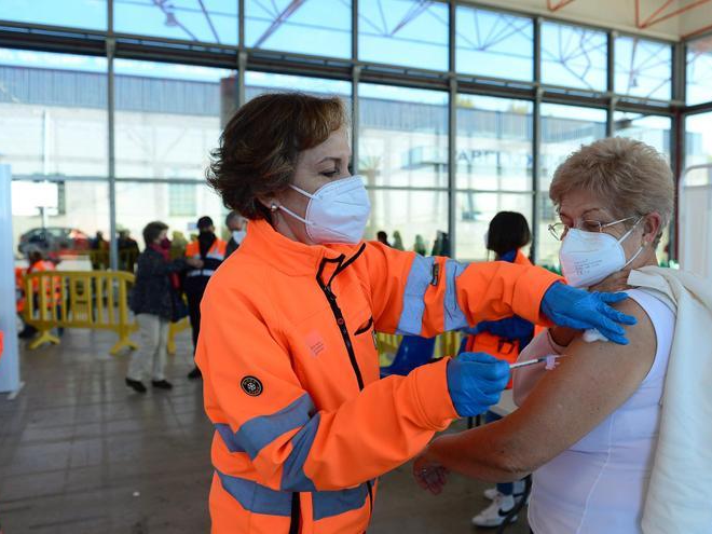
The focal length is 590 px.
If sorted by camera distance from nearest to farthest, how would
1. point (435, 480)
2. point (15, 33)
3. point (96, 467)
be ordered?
point (435, 480) → point (96, 467) → point (15, 33)

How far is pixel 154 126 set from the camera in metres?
8.57

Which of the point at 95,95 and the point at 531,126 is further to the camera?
the point at 531,126

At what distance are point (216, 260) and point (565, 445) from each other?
508 cm

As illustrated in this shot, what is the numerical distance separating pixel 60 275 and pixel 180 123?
2643 millimetres

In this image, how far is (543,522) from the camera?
50.9 inches

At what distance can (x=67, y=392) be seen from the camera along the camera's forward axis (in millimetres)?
5578

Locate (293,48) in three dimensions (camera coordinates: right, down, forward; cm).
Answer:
(-90, -323, 886)

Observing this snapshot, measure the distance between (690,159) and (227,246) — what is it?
366 inches

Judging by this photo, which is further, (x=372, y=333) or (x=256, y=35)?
(x=256, y=35)

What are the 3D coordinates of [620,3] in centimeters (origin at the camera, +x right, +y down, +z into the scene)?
(473, -470, 1030)

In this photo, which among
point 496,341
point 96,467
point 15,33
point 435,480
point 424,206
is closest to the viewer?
point 435,480

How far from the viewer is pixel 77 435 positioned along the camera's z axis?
4420mm

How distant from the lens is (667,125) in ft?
36.4

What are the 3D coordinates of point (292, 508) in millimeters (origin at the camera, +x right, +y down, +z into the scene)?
(-113, 438, 1091)

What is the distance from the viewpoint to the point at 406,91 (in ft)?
31.2

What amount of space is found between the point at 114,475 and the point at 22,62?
6.49 meters

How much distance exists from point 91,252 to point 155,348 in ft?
11.1

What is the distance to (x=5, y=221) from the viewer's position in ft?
17.5

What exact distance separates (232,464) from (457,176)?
29.7 ft

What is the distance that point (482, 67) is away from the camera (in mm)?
9698

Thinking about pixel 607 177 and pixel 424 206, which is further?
pixel 424 206

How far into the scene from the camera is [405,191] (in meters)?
9.57
